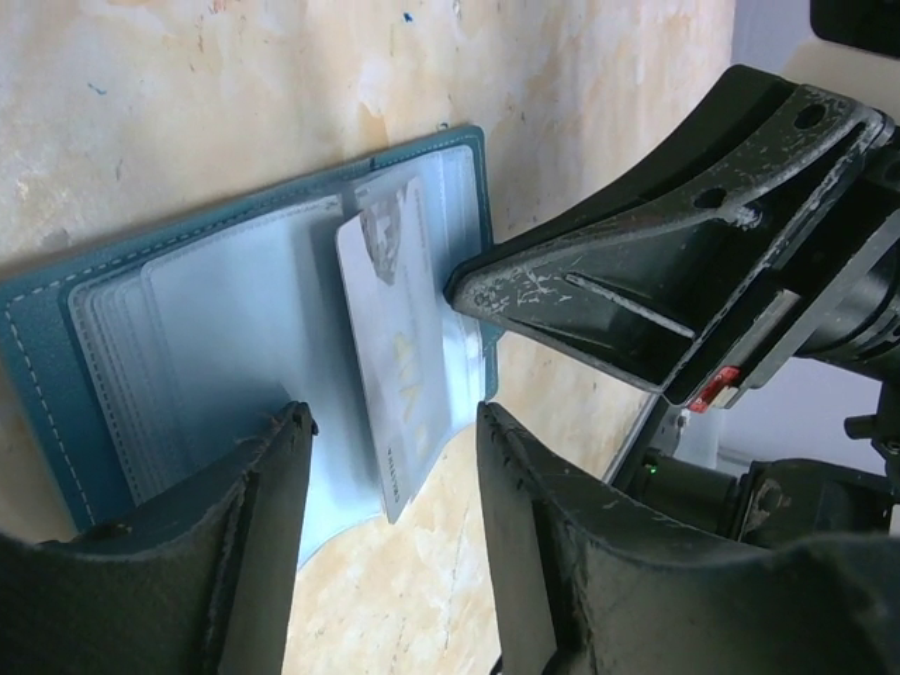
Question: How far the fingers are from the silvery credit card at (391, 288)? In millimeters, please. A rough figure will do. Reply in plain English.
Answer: From the fingertips, the distance to the silvery credit card comes to 37 millimeters.

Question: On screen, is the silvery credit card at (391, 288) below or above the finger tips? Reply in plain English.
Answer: In the image, the silvery credit card at (391, 288) is above the finger tips.

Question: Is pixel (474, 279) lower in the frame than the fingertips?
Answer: No.

